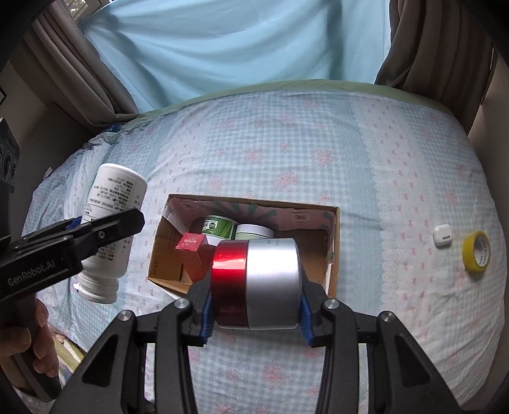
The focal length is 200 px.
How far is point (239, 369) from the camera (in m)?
0.294
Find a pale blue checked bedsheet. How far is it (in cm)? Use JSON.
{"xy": [400, 168], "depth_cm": 35.6}
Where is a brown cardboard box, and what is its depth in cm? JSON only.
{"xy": [313, 226], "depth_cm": 34.8}
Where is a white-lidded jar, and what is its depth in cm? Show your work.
Position in the image: (246, 231)
Edges: (235, 232), (272, 230)
Size in pixels = sqrt((272 - 235)**2 + (232 - 230)**2) = 37 px
Real size ~ 6.4 cm
Depth = focal length * real size / size in pixels = 200 * 6.4 / 37 = 34.6 cm
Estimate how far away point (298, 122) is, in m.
0.464
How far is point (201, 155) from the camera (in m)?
0.507
